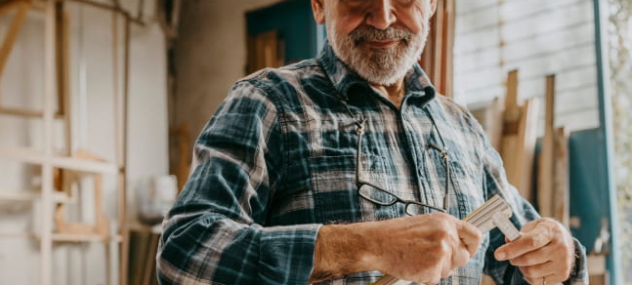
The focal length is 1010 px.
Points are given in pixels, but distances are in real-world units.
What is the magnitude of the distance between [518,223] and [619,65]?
3.37 metres

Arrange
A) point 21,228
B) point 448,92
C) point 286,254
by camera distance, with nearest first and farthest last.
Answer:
point 286,254
point 448,92
point 21,228

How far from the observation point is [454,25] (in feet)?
17.5

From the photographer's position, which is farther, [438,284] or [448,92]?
[448,92]

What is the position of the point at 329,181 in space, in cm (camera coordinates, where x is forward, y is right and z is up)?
(163, 2, -6)

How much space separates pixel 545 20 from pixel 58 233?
9.71 feet

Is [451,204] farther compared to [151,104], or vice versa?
[151,104]

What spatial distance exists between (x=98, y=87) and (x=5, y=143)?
0.75 meters

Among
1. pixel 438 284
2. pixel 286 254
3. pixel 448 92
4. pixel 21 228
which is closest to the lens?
pixel 286 254

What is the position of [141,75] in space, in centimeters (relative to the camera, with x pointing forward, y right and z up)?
(671, -116, 44)

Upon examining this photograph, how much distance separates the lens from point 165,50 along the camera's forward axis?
6.91 meters

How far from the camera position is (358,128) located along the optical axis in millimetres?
1702

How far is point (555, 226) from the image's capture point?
168cm

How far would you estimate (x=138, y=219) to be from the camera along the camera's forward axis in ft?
21.3

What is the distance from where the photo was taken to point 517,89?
498cm

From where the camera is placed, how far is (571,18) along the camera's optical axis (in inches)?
202

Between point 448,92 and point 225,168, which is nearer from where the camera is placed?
point 225,168

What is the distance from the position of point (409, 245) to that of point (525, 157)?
3.58 metres

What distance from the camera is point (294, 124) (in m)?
1.65

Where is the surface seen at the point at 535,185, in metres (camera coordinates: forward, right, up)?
(4.92, 1.06, -0.21)

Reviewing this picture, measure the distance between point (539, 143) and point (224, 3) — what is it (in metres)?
2.71

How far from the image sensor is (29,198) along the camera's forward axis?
19.3ft

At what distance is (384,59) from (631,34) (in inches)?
142
